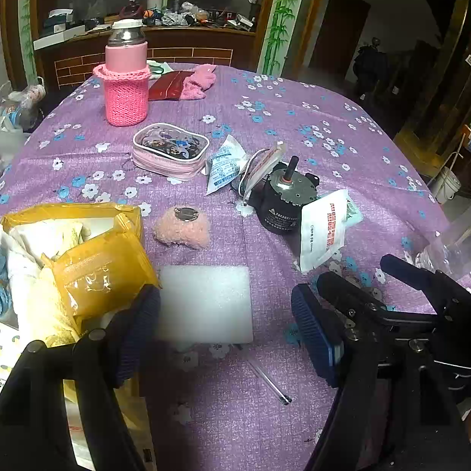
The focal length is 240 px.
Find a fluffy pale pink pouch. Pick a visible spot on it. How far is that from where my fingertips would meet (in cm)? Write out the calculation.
Where the fingertips would meet: at (224, 287), depth ≈ 13.1 cm
Fluffy pale pink pouch: at (182, 231), depth ≈ 22.0 cm
Ahead = object depth − fingertip depth = 22.0 − 13.1 = 8.9 cm
Right of the fingertips ≈ -4.0 cm
Down from the fingertips ≈ -3.0 cm
Straight-line distance = √(ahead² + right² + down²) = √(8.9² + (-4.0)² + (-3.0)²) = 10.2 cm
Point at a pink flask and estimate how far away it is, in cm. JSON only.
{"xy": [125, 58], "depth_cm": 25.6}
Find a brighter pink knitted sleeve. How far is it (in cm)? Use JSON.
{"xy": [125, 98], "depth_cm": 30.6}
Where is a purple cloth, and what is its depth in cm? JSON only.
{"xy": [275, 102], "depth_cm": 48.9}
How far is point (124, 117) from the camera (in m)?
0.334
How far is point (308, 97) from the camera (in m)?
0.565
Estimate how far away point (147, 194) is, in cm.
26.9
